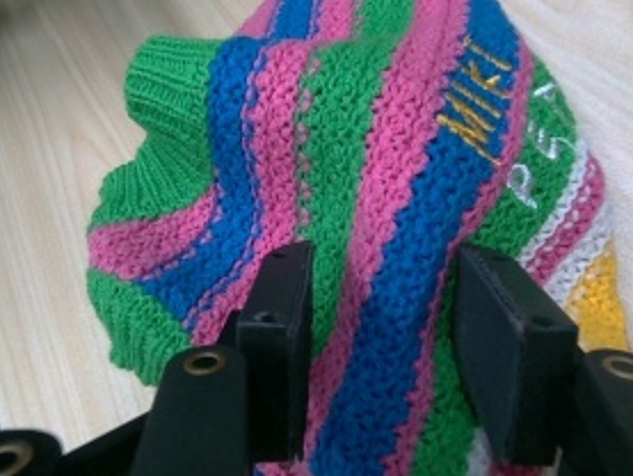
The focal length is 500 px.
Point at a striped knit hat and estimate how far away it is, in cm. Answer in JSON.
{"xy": [362, 129], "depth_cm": 10.3}
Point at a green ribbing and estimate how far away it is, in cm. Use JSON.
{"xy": [156, 184], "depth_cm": 13.8}
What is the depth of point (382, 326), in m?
0.091
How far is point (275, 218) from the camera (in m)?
0.113
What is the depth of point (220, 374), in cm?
6.4
